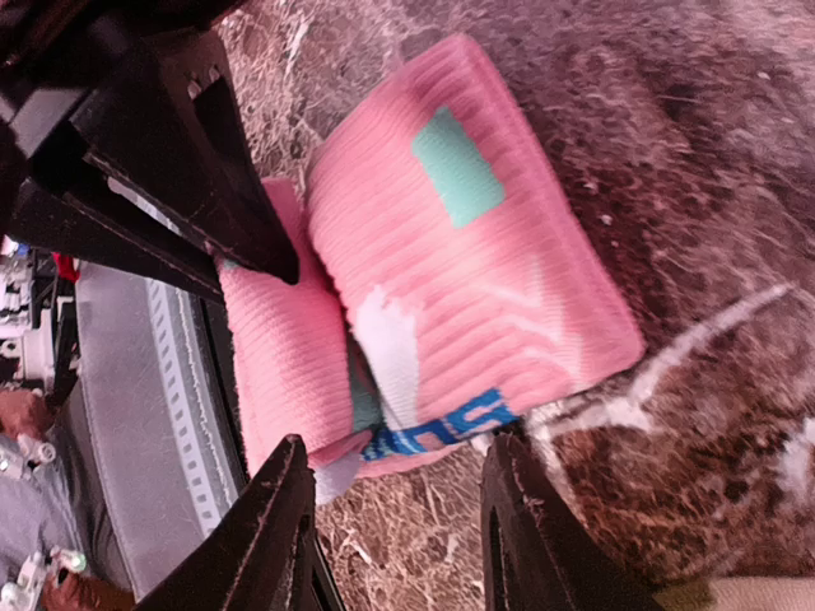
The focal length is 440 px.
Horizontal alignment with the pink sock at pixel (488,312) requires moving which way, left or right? right
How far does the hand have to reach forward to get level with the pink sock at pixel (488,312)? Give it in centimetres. about 2.2 centimetres
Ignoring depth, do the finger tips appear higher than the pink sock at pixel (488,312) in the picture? no
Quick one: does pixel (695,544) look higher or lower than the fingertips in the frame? lower
